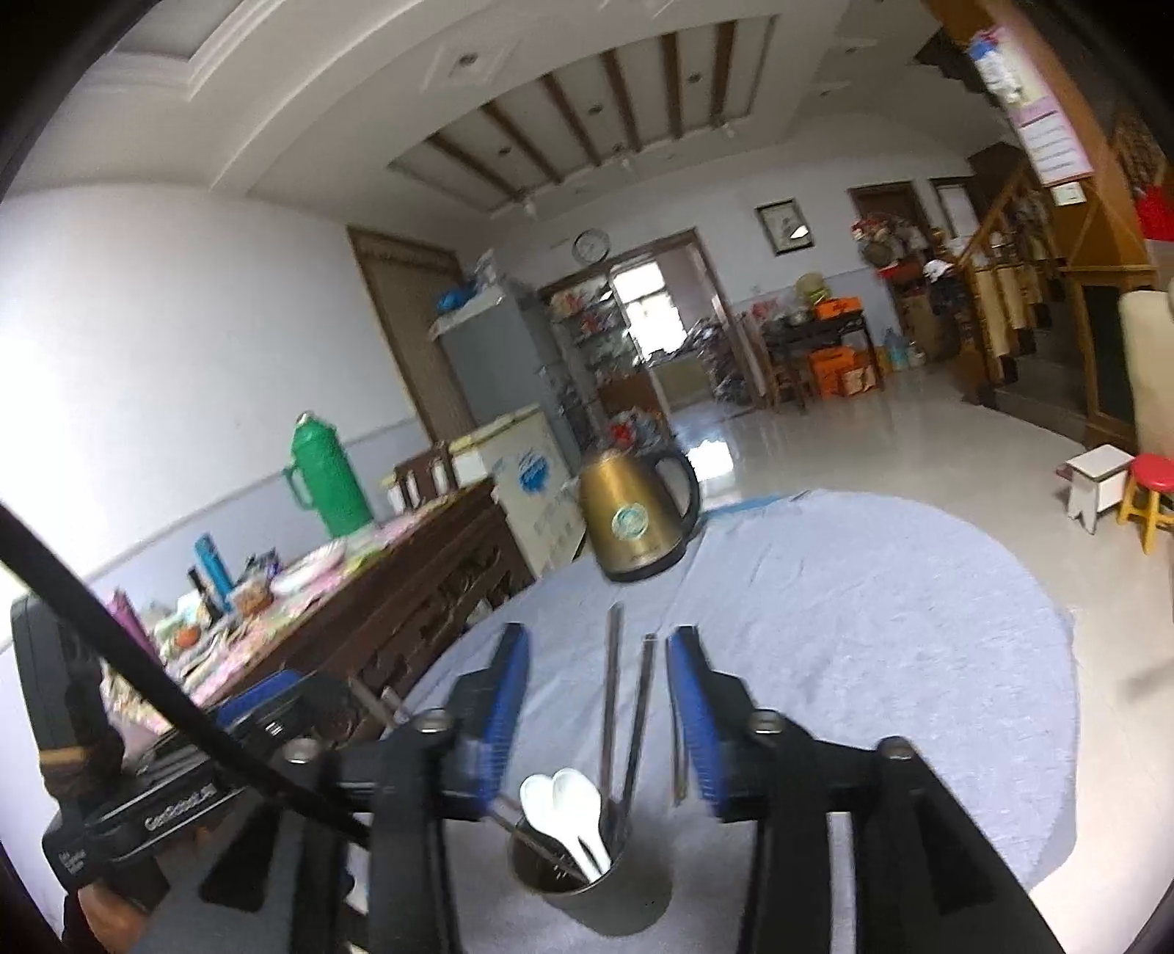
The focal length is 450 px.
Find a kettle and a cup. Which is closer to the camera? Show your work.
Kettle: at (637, 531), depth: about 70.2 cm
Cup: at (629, 899), depth: about 20.1 cm
Depths: 20.1 < 70.2
Answer: cup
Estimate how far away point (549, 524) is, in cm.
239.6
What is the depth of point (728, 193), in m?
3.649
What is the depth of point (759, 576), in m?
0.588
